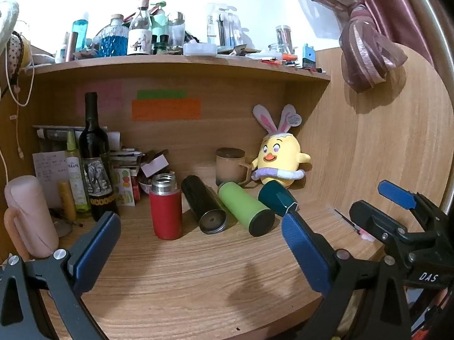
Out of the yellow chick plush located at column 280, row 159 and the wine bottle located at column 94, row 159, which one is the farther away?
I'd go with the yellow chick plush.

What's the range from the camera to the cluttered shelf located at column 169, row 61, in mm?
I'd estimate 330 mm.

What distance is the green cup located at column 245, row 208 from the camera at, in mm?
Estimated at 391 mm.

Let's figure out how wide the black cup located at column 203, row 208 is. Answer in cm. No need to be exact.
I'd say 6 cm.

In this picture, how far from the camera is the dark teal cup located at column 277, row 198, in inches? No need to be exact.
17 in or so.

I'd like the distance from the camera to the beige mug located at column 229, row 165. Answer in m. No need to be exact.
Roughly 0.57 m.

